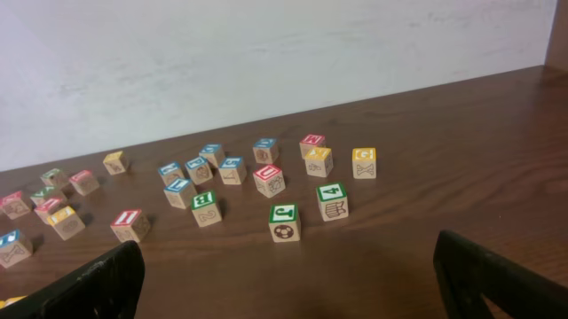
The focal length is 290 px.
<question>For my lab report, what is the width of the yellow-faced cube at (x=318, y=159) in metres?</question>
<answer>About 0.039m</answer>
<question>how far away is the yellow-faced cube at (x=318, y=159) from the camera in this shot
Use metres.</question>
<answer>About 0.397m</answer>
